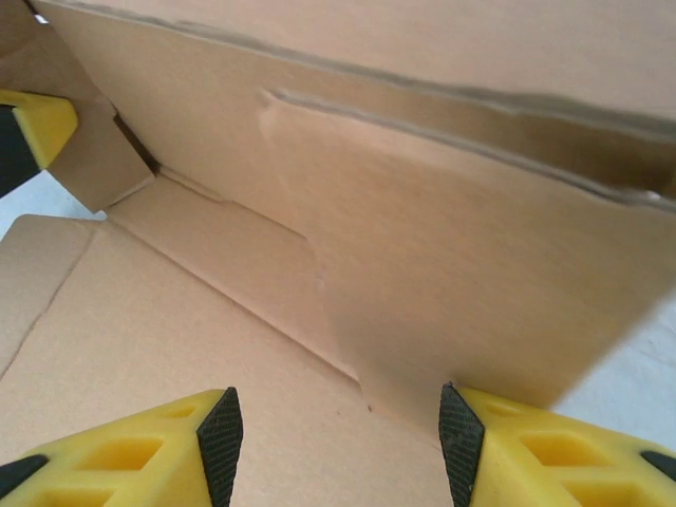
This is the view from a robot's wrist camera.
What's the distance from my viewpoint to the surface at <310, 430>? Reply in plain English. 0.198 m or so.
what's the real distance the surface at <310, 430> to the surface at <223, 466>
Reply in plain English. Somewhere around 0.123 m.
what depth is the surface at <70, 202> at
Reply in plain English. It's 0.304 m away.
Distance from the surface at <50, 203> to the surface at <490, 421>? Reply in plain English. 0.346 m
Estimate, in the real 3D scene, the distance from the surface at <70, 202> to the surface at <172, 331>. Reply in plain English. Somewhere around 0.147 m.
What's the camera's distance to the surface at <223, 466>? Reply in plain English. Maybe 0.082 m.
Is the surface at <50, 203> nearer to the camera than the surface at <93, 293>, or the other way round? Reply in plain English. It looks like the surface at <93, 293> is nearer.
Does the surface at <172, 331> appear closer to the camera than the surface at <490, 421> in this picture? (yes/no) no
